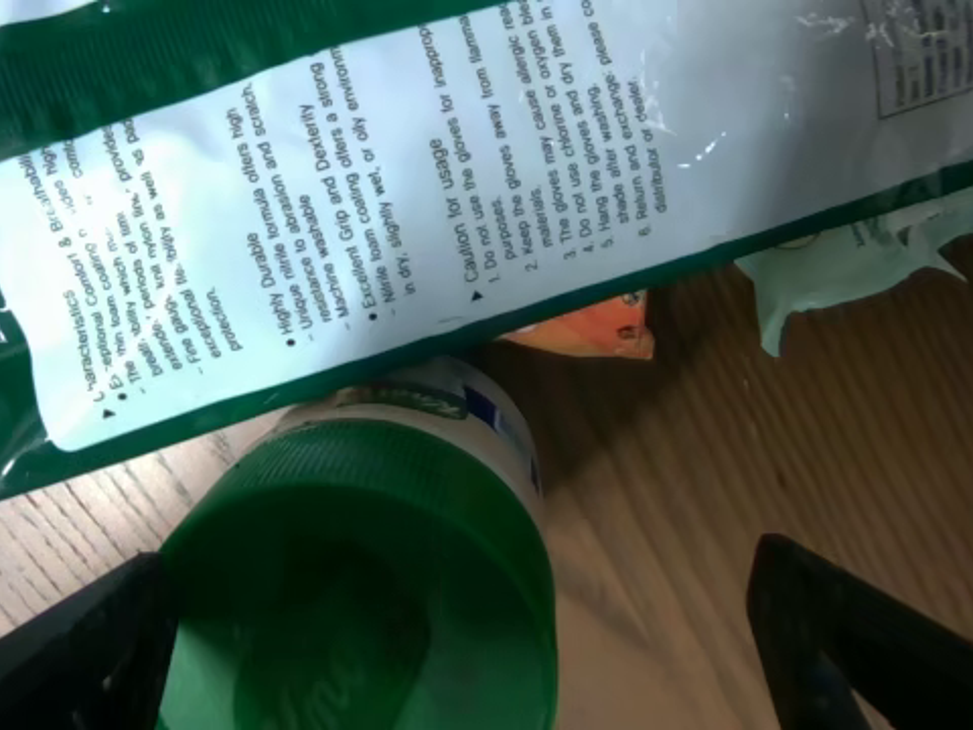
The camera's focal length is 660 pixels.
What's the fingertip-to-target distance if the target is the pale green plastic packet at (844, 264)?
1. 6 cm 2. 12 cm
2. 12 cm

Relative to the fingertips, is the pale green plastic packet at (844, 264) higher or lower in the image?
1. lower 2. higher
2. higher

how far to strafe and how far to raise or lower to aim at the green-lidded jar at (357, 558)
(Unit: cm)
Left by 1 cm, then up by 1 cm.

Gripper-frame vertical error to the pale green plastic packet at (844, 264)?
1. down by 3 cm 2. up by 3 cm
2. up by 3 cm

